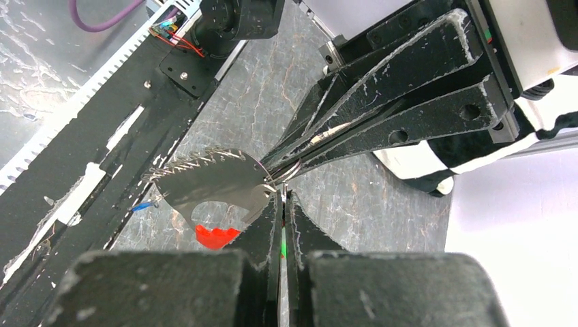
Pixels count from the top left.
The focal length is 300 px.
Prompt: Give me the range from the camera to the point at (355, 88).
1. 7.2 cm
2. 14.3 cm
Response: 2

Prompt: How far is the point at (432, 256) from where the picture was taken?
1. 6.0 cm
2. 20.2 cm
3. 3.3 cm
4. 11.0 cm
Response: 3

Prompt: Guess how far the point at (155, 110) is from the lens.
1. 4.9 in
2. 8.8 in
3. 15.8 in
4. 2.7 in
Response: 3

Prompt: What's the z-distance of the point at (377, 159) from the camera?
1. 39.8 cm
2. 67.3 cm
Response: 2

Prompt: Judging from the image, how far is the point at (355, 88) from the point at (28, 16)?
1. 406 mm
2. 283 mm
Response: 1

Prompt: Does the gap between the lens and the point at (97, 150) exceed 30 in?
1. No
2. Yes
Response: 1

